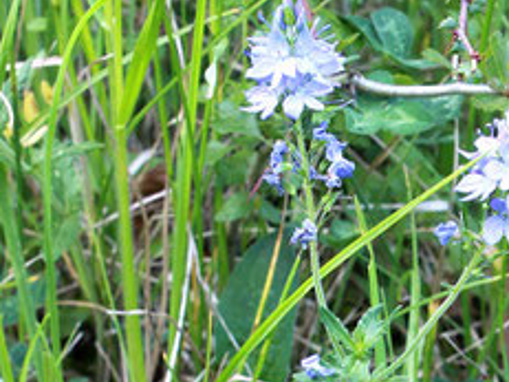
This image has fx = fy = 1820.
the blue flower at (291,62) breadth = 2.4 centimeters
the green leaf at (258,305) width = 2.2 centimeters
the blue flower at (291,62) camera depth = 40.2 centimeters
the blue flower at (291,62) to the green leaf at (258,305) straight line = 11.7 centimeters
